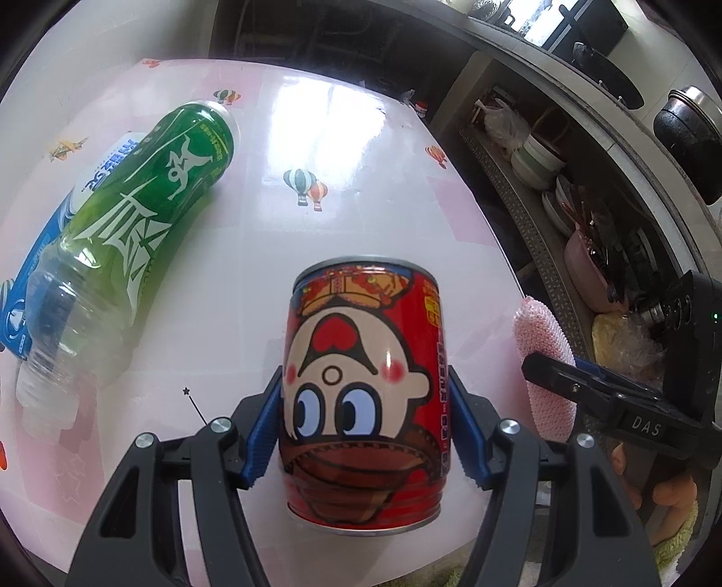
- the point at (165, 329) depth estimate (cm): 13.3
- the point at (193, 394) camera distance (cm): 12.5
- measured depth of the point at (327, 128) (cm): 27.9
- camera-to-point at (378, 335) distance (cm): 8.5
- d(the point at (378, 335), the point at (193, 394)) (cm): 11.2
